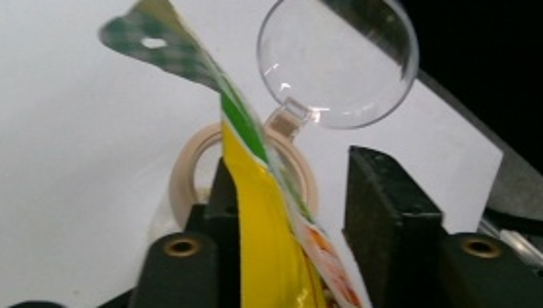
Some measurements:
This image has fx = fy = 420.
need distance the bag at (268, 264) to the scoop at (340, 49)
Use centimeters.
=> 15.7 centimeters
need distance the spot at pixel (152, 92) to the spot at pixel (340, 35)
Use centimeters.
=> 18.2 centimeters
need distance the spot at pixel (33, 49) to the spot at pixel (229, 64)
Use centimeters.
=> 15.6 centimeters
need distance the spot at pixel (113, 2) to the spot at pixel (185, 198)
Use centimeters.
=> 23.9 centimeters
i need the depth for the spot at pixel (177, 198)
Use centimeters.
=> 20.6 centimeters
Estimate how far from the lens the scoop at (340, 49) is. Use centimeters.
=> 21.1 centimeters
